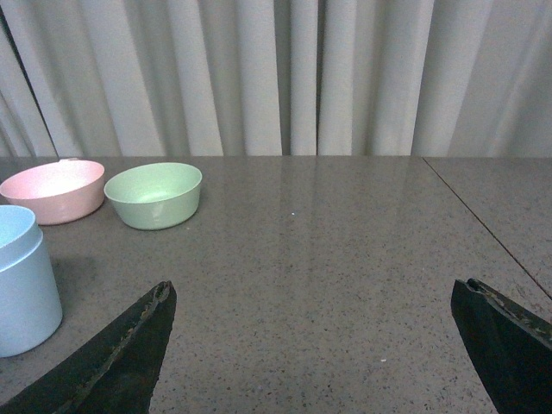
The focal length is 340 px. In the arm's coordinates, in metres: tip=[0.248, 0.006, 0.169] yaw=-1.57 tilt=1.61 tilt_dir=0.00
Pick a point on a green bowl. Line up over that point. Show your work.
Green bowl: at (158, 209)
Going straight down, the gripper lands: below the image
Error right in the image ≈ -0.145 m
Error up in the image ≈ 0.265 m
Image right, in the arm's axes = (cos(yaw), sin(yaw)) = (cos(-1.57), sin(-1.57)) = (0.001, -1.000)
Image up, in the arm's axes = (-sin(yaw), cos(yaw)) = (1.000, 0.001)
Move = error right × image right + error up × image up = -0.145 × (0.001, -1.000) + 0.265 × (1.000, 0.001) = (0.265, 0.145) m
Target = tip + move = (0.248, 0.006) + (0.265, 0.145) = (0.513, 0.151) m
Length of the move = √(0.265² + 0.145²) = 0.302 m
Lined up before the move (within 0.02 m)? 0.302 ≥ 0.02, so no
